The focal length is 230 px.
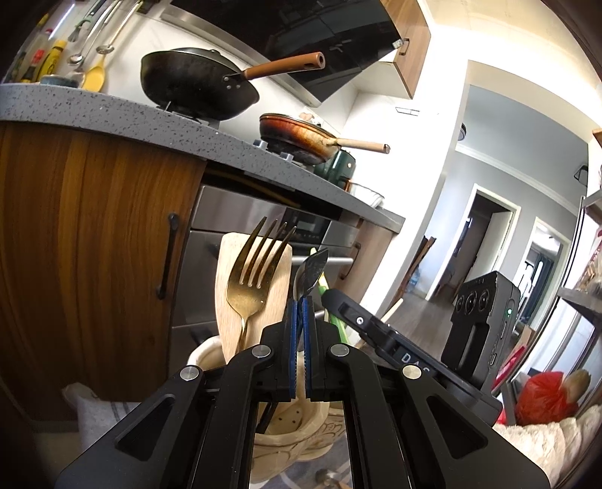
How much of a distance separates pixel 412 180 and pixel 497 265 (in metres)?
2.957

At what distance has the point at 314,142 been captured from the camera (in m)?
0.694

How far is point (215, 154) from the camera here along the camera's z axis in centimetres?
29.0

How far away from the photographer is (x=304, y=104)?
1.040 metres

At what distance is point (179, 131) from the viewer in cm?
23.6

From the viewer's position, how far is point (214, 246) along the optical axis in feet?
1.299

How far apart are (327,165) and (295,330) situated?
1.180m

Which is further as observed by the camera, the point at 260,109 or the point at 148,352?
the point at 260,109

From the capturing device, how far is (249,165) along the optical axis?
342 millimetres

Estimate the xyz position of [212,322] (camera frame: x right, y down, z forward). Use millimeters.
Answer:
(-199, 164, 474)

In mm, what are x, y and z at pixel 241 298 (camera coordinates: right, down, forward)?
(-35, 29, 132)

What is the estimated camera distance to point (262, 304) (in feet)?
0.458

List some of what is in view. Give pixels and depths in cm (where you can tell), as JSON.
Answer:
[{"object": "cream holder", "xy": [297, 432]}, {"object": "gold fork", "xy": [252, 278], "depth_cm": 13.6}, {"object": "wooden spatula", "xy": [227, 325], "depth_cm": 12.9}, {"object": "dark spoon", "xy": [312, 269], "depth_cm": 14.2}]

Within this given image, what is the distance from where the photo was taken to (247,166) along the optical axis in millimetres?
338

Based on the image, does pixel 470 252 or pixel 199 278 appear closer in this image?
pixel 199 278

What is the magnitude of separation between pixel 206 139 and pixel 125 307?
30.0 cm

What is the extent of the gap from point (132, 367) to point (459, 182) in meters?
4.084

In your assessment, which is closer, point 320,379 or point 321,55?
point 320,379
